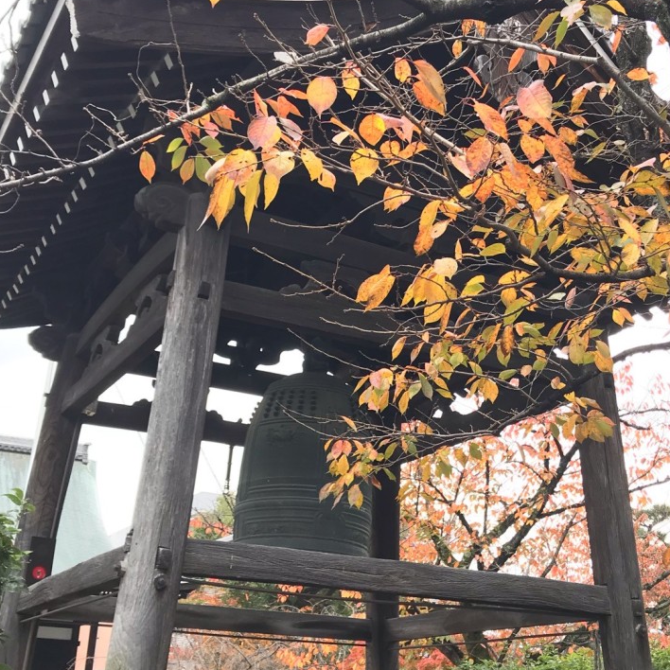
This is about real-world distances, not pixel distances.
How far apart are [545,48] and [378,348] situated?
4.20 m

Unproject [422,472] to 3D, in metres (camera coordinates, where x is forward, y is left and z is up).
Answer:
(6.38, -0.66, -1.04)

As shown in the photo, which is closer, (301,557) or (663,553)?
(301,557)

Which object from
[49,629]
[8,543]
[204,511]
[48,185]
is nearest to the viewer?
[8,543]

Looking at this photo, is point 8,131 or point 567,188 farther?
point 8,131

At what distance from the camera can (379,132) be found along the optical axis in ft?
10.8

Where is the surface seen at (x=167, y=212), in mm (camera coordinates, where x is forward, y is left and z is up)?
(5140, 1011, 740)

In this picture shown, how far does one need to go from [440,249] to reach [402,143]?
1.21 m

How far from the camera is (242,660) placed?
1479 centimetres

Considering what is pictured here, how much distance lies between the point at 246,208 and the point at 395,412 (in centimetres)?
493

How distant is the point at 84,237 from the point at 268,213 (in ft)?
5.50

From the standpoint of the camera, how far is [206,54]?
4709 mm

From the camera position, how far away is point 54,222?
6344 millimetres

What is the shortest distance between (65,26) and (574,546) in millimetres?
11239

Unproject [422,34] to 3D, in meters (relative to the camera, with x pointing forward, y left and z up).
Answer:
(4.86, -0.51, 1.75)

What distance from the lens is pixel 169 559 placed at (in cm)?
437

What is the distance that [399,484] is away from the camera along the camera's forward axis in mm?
8123

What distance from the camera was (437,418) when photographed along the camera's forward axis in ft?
24.1

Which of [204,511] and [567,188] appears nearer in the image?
[567,188]

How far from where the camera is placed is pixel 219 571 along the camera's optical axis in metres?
4.44

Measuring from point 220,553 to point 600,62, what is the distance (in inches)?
129

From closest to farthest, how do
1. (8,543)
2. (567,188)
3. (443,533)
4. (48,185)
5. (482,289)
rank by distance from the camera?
(567,188) < (8,543) < (482,289) < (48,185) < (443,533)

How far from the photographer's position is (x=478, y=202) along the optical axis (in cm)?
406
